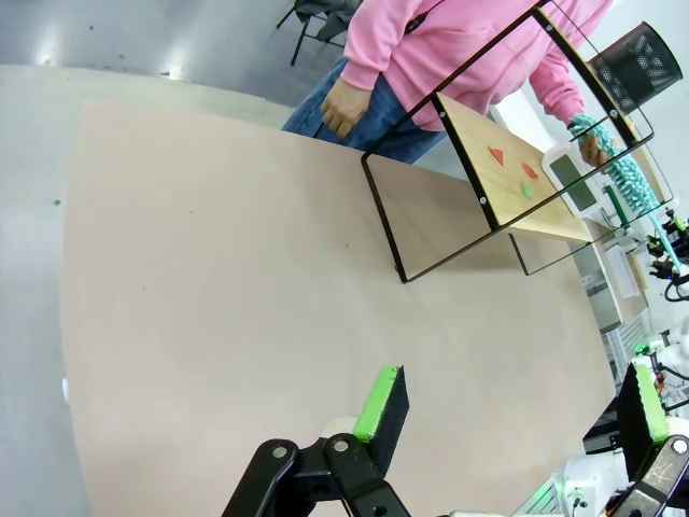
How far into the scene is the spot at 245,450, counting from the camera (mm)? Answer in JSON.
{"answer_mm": 332}

